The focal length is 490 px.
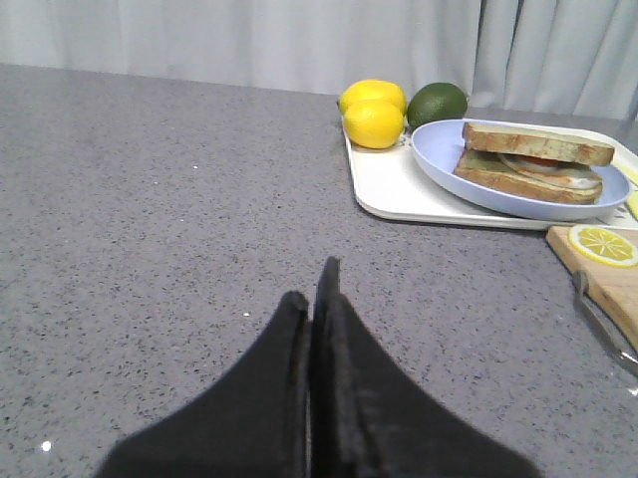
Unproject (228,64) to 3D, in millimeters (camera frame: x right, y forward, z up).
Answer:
(-135, 727, 226)

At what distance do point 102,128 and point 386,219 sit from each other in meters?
0.344

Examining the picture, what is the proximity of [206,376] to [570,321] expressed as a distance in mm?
264

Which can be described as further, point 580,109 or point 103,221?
point 580,109

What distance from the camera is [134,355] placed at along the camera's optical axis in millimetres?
297

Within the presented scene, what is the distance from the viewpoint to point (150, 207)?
43.6 centimetres

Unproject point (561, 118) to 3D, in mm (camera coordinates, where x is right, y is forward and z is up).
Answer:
(383, 780, 157)

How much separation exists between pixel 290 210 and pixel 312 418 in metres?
0.359

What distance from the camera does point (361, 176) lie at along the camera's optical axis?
52.8cm

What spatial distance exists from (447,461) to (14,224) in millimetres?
425

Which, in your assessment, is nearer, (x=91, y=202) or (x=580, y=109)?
(x=91, y=202)

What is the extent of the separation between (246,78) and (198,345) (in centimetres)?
52.2

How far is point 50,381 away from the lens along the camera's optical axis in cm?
27.5

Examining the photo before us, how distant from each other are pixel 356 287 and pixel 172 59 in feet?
1.663

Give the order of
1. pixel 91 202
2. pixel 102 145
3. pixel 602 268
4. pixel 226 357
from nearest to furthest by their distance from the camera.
pixel 226 357 < pixel 602 268 < pixel 91 202 < pixel 102 145

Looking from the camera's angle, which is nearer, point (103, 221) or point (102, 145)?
point (103, 221)

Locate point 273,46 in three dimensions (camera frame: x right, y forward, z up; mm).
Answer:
(-68, 721, 251)

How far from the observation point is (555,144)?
465 mm

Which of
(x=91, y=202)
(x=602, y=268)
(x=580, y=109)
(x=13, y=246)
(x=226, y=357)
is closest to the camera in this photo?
(x=226, y=357)

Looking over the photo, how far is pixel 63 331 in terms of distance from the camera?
0.307m

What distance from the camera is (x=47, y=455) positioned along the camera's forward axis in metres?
0.240

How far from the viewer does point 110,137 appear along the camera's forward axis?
0.545 metres

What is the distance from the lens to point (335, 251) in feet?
1.335
